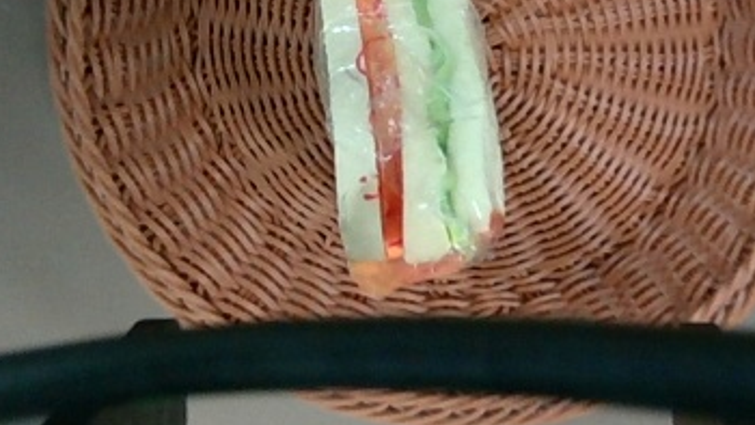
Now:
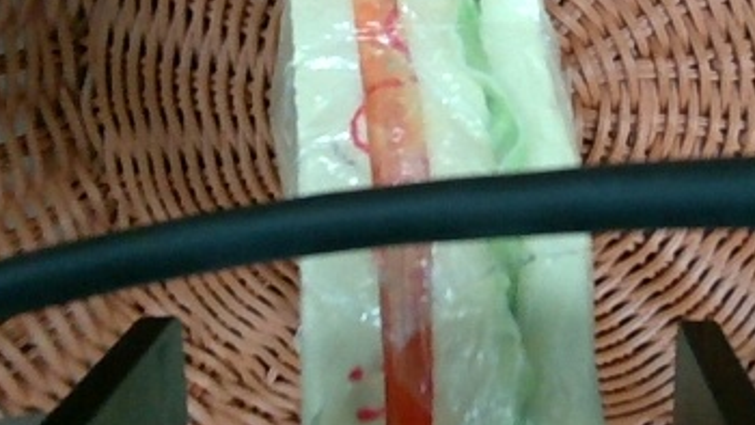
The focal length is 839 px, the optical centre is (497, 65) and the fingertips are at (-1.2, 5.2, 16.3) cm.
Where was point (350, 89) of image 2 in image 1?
[355, 42]
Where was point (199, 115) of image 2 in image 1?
[270, 74]
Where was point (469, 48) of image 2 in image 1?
[419, 15]
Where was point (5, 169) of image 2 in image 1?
[155, 113]
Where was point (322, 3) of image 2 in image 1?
out of view
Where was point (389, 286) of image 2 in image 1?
[378, 133]
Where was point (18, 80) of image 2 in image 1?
[158, 58]
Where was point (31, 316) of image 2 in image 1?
[177, 202]
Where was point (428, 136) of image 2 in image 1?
[397, 65]
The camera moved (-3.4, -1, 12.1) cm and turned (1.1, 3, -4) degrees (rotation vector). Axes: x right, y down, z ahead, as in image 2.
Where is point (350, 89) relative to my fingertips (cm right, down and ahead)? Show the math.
In image 1: (355, 42)
Lens distortion: small
Corrected for the turn = (355, 42) rotated by (-1.1, -3, 4) degrees = (311, 46)
Parallax in y = 46 − 89 = -43 px
Pixels from centre = 46 − 65 = -19 px
Depth = (focal length × move down − pixels from centre × move ahead) ÷ parallax = (839 × (-1) − (-19) × 12.1) ÷ (-43) = (-839 − (-229.9)) ÷ (-43) = -609.1 ÷ (-43) = 14.2 cm
Right of the camera = (x − centre x) × depth ÷ focal length = (350 − 497) × 14.2 ÷ 839 = -2.5 cm
Down from the camera = (y − centre y) × depth ÷ focal length = (89 − 65) × 14.2 ÷ 839 = 0.4 cm
Offset = (right, down, depth) − fingertips = (-2.5, 0.4, 14.2) − (-1.2, 5.2, 16.3) = (-1.3, -4.8, -2.1) cm
Would the fingertips close on that exact spot? no
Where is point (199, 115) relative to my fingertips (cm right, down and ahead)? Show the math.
In image 1: (270, 74)
Lens distortion: small
Corrected for the turn = (270, 74) rotated by (-1.1, -3, 4) degrees = (221, 73)
Parallax in y = 73 − 115 = -42 px
Pixels from centre = 73 − 65 = 8 px
Depth = (focal length × move down − pixels from centre × move ahead) ÷ parallax = (839 × (-1) − 8 × 12.1) ÷ (-42) = (-839 − 96.8) ÷ (-42) = -935.8 ÷ (-42) = 22.3 cm
Right of the camera = (x − centre x) × depth ÷ focal length = (199 − 497) × 22.3 ÷ 839 = -7.9 cm
Down from the camera = (y − centre y) × depth ÷ focal length = (115 − 65) × 22.3 ÷ 839 = 1.3 cm
Offset = (right, down, depth) − fingertips = (-7.9, 1.3, 22.3) − (-1.2, 5.2, 16.3) = (-6.7, -3.9, 6.0) cm
Would the fingertips close on that exact spot? no
